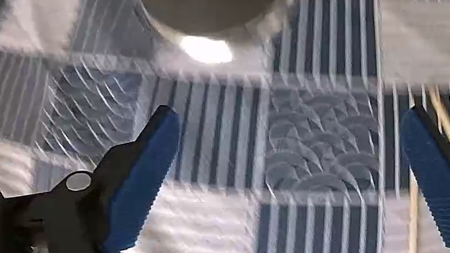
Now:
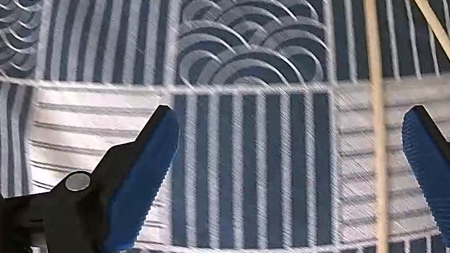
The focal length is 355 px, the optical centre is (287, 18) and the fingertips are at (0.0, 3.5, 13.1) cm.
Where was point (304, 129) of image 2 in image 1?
[360, 231]
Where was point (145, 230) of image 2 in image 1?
out of view
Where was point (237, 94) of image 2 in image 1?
[311, 205]
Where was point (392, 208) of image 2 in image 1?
out of view
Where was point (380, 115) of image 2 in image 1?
[414, 219]
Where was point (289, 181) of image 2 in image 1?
out of view
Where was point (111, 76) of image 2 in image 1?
[205, 180]
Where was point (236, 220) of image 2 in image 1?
out of view
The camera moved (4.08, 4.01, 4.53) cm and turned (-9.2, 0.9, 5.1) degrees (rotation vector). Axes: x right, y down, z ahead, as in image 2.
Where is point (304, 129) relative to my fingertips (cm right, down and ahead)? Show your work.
In image 1: (360, 231)
Lens distortion: too large to triangulate
Estimated depth ≈ 14.8 cm
Right of the camera ≈ 0.8 cm
Down from the camera ≈ 4.8 cm
From the fingertips = (right, down, depth) - fingertips = (0.8, 4.8, 14.8) - (0.0, 3.5, 13.1) = (0.8, 1.3, 1.7) cm
If I closed now, would that point be between the fingertips? maybe
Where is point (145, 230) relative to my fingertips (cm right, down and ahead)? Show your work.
In image 1: out of view, so can't triangulate
Estimated depth ≈ 12.7 cm
Right of the camera ≈ -6.2 cm
Down from the camera ≈ 9.3 cm
From the fingertips = (right, down, depth) - fingertips = (-6.2, 9.3, 12.7) - (0.0, 3.5, 13.1) = (-6.2, 5.8, -0.4) cm
If I closed now, would that point be between the fingertips? no
